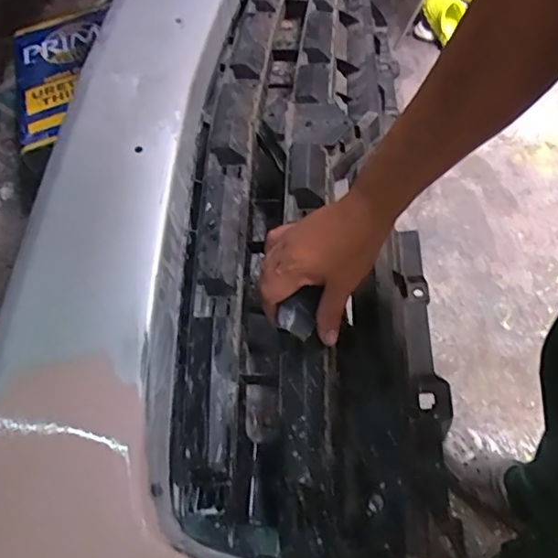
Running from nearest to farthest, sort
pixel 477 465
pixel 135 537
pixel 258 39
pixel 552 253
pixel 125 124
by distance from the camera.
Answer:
pixel 135 537 → pixel 125 124 → pixel 258 39 → pixel 477 465 → pixel 552 253

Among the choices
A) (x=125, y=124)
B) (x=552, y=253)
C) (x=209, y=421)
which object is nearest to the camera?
(x=209, y=421)

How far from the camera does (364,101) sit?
0.723 meters

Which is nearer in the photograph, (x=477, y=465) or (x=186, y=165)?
(x=186, y=165)

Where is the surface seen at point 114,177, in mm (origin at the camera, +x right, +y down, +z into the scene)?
(-160, -100, 545)

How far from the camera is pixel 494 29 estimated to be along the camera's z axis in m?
0.383

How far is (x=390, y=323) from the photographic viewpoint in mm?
551

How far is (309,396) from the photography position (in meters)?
0.474

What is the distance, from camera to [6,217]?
73.0 cm

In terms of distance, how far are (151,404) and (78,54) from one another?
49.2 cm

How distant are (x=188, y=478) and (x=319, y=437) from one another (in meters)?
0.114

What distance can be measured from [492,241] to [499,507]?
2.408 ft

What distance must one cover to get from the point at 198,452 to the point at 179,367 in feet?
0.270

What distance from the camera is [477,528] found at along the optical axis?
1.086m

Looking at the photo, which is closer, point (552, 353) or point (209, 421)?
point (209, 421)

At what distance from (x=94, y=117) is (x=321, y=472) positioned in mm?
406

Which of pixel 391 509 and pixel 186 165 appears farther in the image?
pixel 186 165

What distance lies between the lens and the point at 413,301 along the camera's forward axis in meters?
0.626

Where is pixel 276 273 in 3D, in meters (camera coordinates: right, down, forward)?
(-0.002, -0.005, 0.500)

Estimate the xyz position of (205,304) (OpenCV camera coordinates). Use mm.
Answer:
(-72, 24, 543)

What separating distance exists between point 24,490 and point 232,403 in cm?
17.5

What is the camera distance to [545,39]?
372mm

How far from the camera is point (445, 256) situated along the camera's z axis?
150.8 cm
